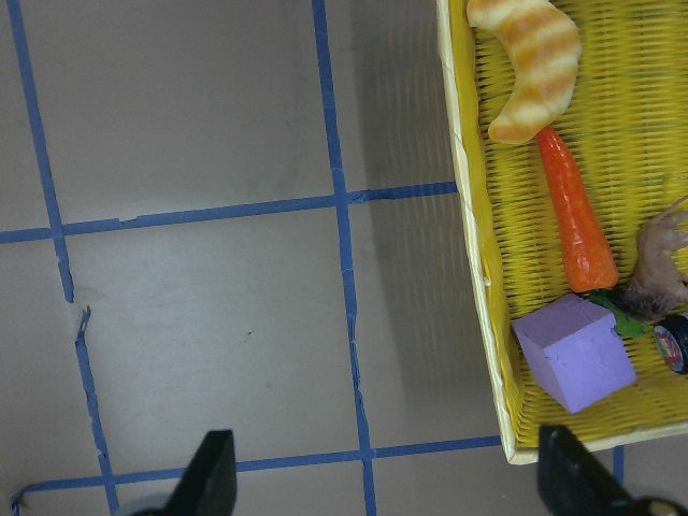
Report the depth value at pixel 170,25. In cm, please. Maybe 39.3 cm.
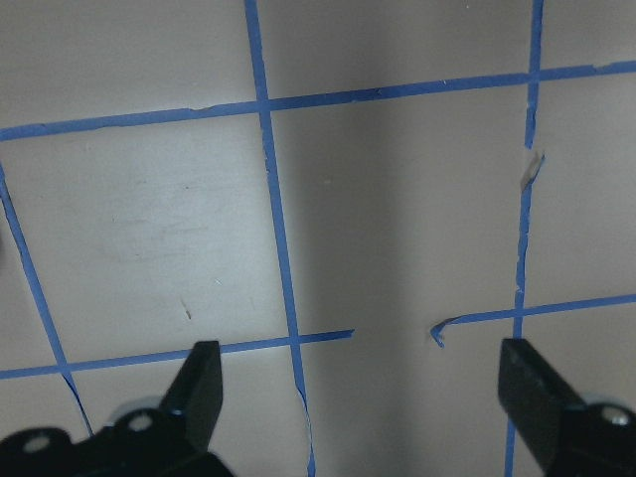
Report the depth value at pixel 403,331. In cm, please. Maybe 48.7 cm.
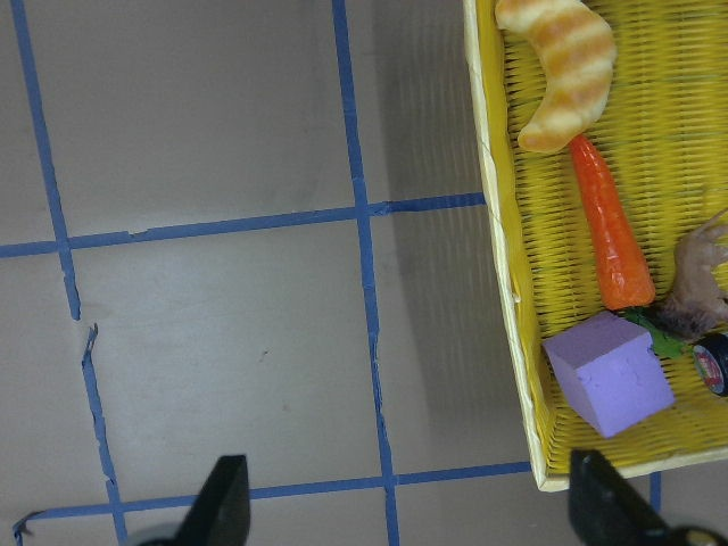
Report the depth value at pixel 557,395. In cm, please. Maybe 43.6 cm.
